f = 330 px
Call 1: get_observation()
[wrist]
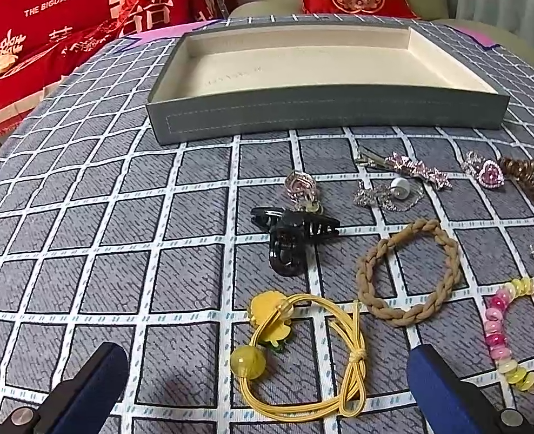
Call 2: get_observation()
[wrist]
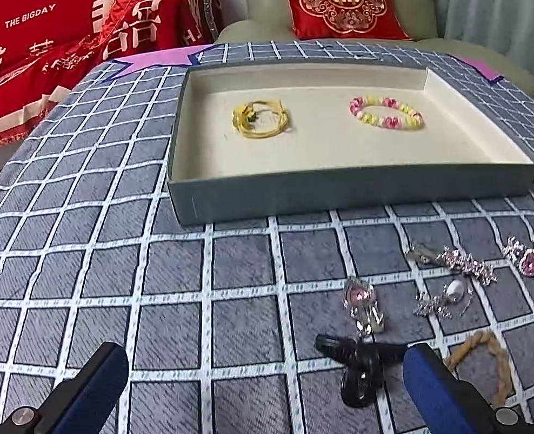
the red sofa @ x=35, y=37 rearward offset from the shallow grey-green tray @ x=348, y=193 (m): 0.928
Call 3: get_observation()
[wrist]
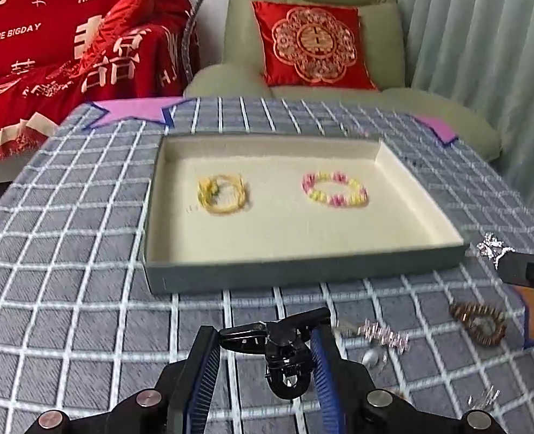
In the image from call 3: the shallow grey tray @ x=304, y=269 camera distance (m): 0.246
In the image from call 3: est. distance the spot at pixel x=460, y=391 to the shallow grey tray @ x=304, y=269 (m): 0.156
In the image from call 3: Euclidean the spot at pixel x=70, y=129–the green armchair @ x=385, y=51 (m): 1.233
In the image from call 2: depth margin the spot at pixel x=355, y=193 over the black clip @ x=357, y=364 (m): 0.077
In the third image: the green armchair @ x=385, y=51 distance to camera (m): 1.209
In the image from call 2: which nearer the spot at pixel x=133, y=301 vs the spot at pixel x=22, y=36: spot at pixel x=133, y=301
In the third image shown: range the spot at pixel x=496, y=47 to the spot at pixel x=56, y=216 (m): 1.292
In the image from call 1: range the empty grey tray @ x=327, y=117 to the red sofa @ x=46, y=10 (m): 1.779
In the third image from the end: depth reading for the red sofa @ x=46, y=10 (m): 1.162
